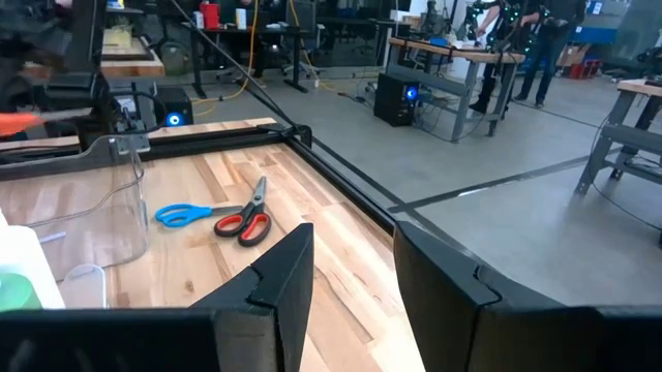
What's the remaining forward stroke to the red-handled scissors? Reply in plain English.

Around 0.333 metres to go.

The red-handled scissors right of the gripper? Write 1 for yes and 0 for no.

0

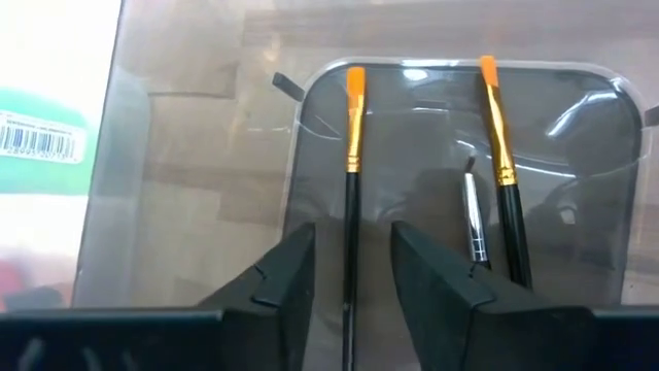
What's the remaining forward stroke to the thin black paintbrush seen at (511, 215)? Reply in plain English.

Around 0.010 metres to go.

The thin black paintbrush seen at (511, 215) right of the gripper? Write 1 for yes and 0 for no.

1

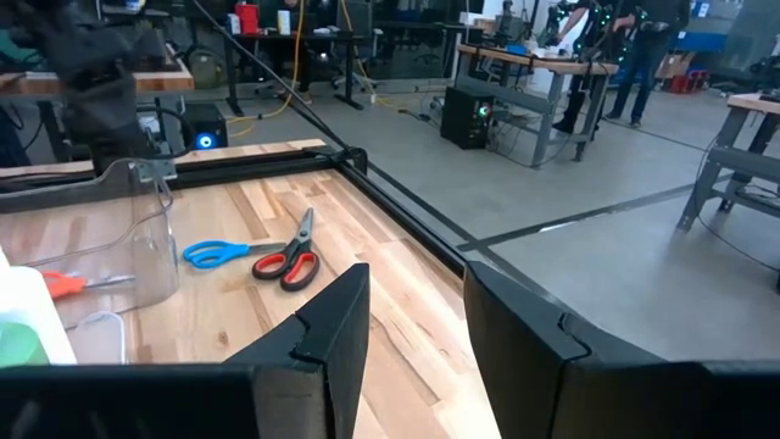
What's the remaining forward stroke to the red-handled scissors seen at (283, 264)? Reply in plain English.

Around 0.333 metres to go.

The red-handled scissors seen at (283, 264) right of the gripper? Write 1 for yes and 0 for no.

0

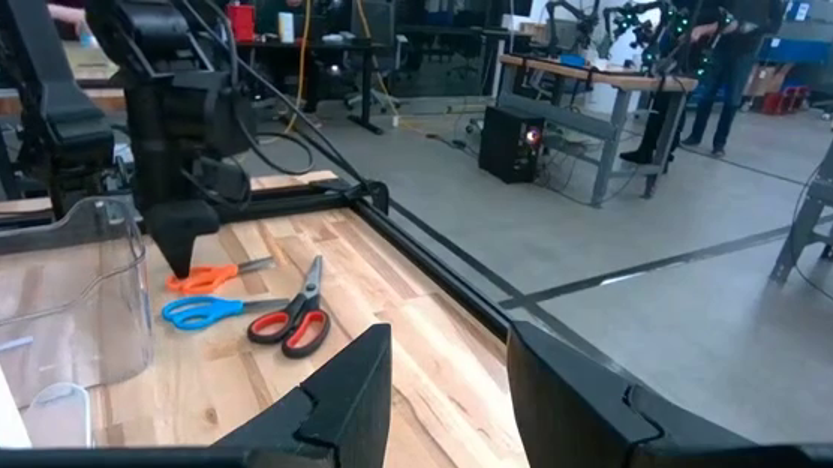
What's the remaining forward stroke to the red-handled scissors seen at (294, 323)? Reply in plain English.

Around 0.337 metres to go.

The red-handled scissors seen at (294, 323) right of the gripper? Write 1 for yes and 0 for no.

0

